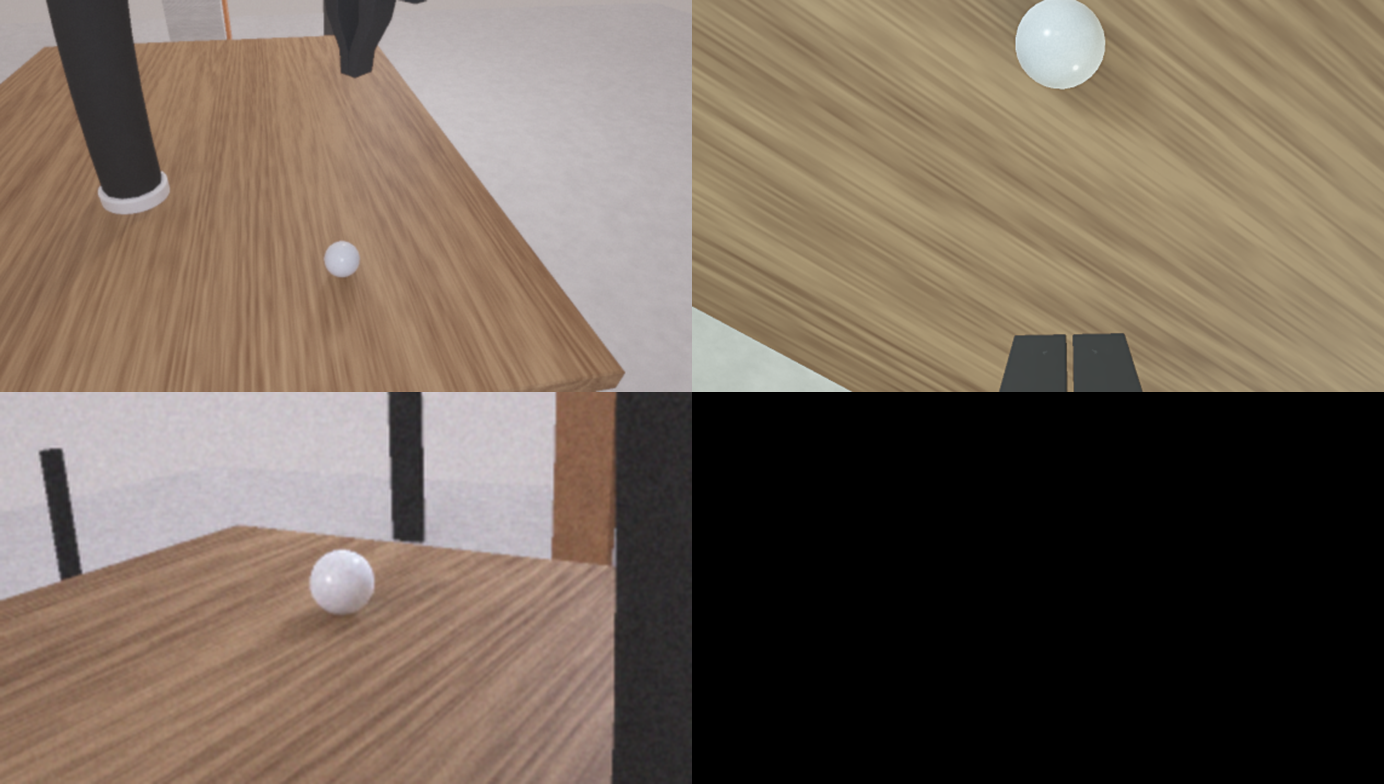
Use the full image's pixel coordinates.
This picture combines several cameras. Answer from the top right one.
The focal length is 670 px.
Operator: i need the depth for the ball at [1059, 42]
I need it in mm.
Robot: Its depth is about 276 millimeters.
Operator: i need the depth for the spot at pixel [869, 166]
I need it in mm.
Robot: Its depth is about 342 millimeters.
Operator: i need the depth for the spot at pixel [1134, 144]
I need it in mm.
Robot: Its depth is about 335 millimeters.
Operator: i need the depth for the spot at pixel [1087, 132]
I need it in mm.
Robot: Its depth is about 333 millimeters.
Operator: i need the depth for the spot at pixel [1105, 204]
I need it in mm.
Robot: Its depth is about 349 millimeters.
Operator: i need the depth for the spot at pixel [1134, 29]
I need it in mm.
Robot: Its depth is about 312 millimeters.
